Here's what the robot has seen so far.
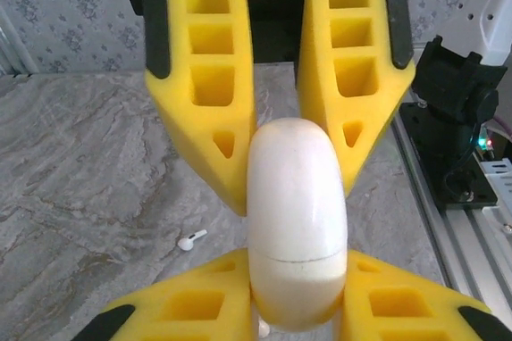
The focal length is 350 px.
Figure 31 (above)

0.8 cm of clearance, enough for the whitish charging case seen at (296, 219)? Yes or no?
No.
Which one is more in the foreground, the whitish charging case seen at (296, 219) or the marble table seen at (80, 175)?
The whitish charging case.
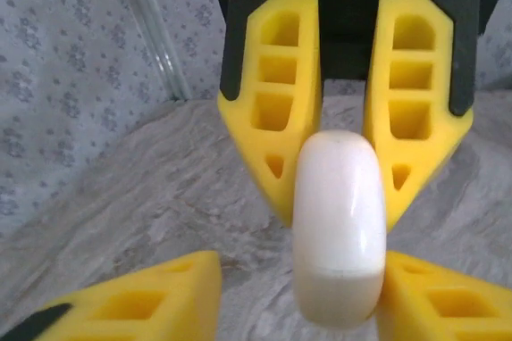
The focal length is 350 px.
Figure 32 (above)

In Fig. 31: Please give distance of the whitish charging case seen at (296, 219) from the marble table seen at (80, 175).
48.5 cm.
